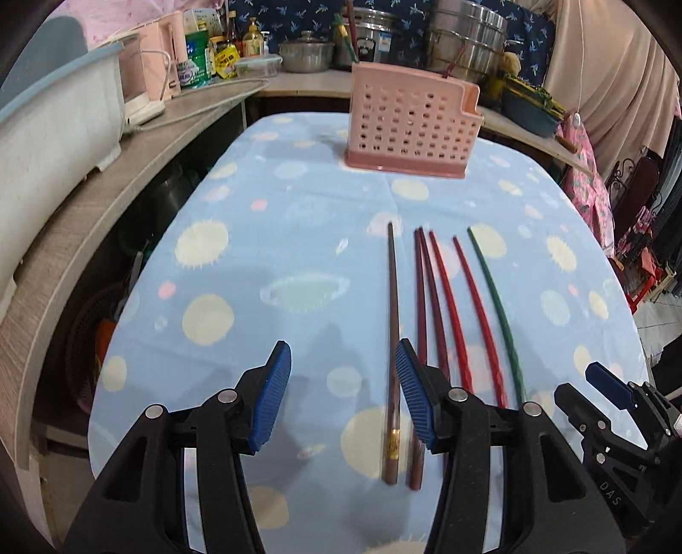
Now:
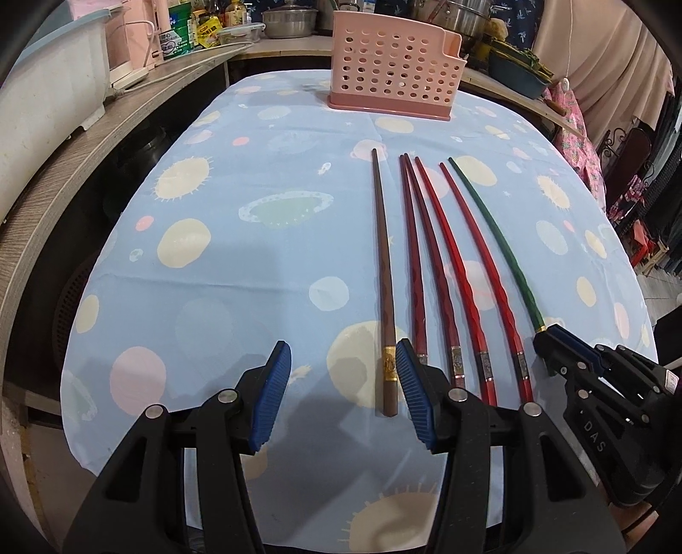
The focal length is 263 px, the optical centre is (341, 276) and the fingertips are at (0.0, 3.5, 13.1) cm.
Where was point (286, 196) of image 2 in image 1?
[304, 278]
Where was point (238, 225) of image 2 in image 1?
[259, 307]
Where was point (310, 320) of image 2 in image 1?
[326, 404]
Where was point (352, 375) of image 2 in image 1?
[361, 454]
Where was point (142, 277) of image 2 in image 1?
[169, 349]
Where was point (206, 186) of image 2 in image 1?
[226, 257]
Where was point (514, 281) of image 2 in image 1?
[509, 364]
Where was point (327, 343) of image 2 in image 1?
[341, 425]
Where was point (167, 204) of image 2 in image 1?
[188, 272]
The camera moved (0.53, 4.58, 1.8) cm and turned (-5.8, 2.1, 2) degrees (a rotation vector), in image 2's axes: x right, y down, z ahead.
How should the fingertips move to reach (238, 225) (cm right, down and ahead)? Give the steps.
Match in image 1: (259, 307)
Lens distortion: too large to triangulate
Depth by eye ≈ 18.5 cm
Right of the camera ≈ -7.9 cm
Down from the camera ≈ -3.8 cm
Offset = (right, down, depth) - fingertips = (-7.9, -3.8, 18.5) - (0.0, 3.5, 13.1) = (-7.9, -7.3, 5.4) cm
Between the fingers? no
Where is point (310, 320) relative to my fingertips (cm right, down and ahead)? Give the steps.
Match in image 1: (326, 404)
Lens distortion: too large to triangulate
Depth by eye ≈ 15.2 cm
Right of the camera = (x - centre x) * depth / focal length = (310 - 341) * 15.2 / 263 = -1.8 cm
Down from the camera = (y - centre y) * depth / focal length = (320 - 276) * 15.2 / 263 = 2.5 cm
Offset = (right, down, depth) - fingertips = (-1.8, 2.5, 15.2) - (0.0, 3.5, 13.1) = (-1.8, -1.0, 2.1) cm
Between the fingers? no
